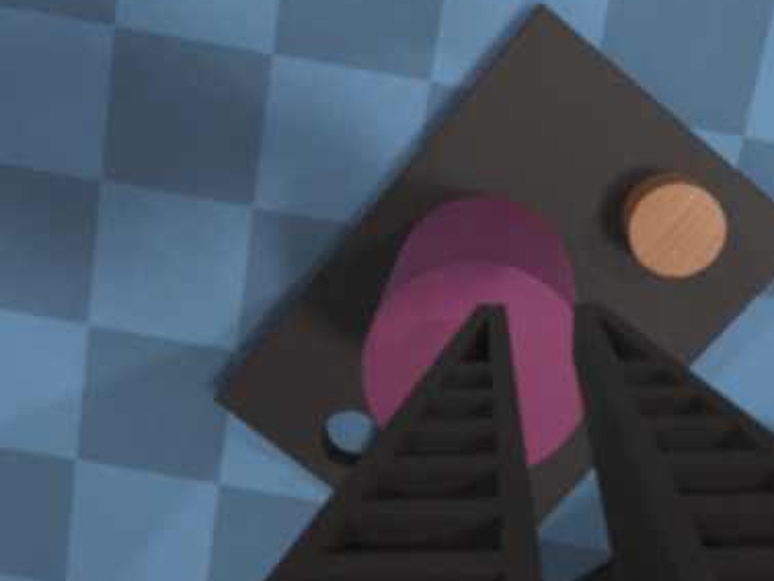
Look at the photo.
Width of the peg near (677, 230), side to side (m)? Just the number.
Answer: 0.022
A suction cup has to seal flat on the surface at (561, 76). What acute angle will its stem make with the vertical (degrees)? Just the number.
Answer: 0
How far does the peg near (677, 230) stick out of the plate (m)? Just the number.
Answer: 0.013
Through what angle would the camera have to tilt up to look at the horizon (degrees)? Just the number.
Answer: 71
